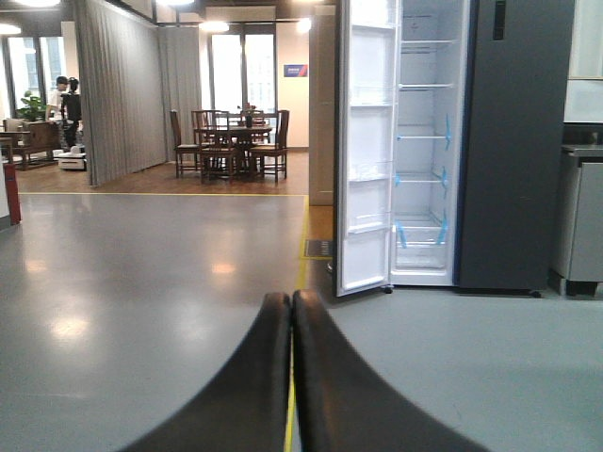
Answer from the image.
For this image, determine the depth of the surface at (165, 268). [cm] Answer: I'd estimate 311.1 centimeters.
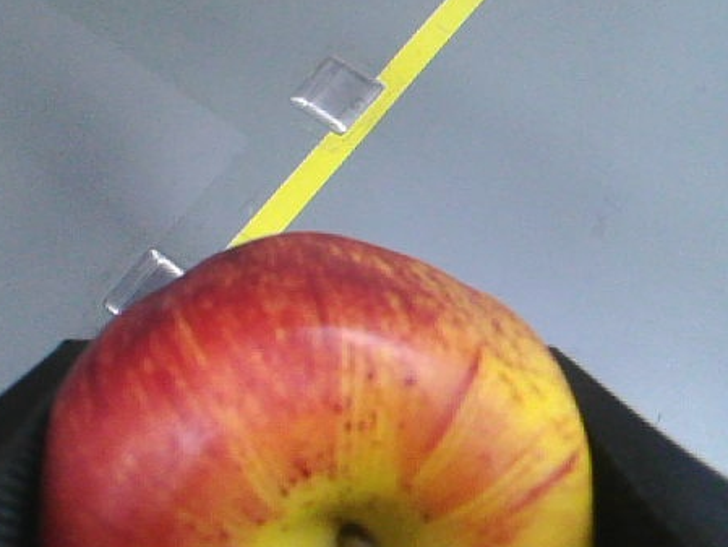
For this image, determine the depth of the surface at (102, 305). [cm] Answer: I'd estimate 122.8 centimeters.
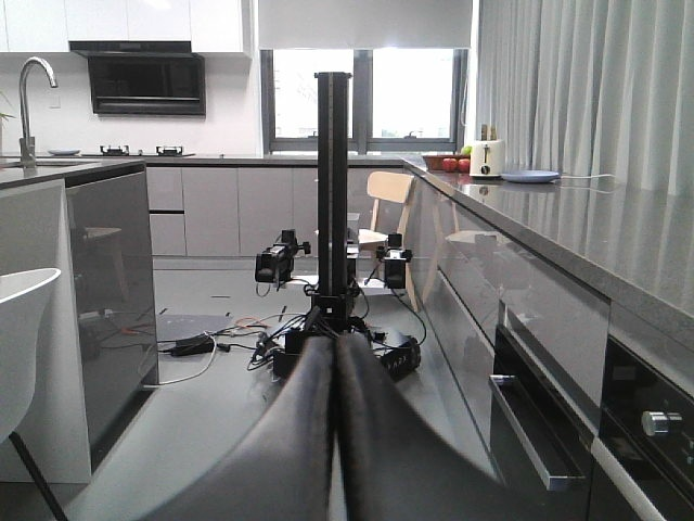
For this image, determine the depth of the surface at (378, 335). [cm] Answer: I'd estimate 242.8 centimeters.
